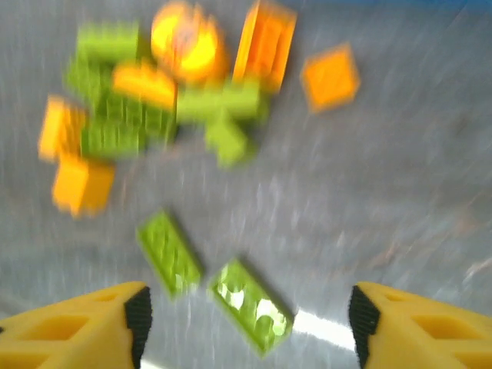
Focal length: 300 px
### A robot computes the horizontal offset from the small orange lego at [82, 184] to the green lego at [265, 320] in image pixels, with x increasing rightward. Is that offset positive or negative?
positive

### Suppose a light puff of air blows the small orange lego at [82, 184] slightly toward the camera's right. Do the small orange lego at [82, 184] and the green lego at [265, 320] end up further apart or closer together?
closer together

### If this image loads line by line from the bottom up, which of the green lego at [265, 320] or the olive-green lego at [104, 140] appears on screen first?
the green lego

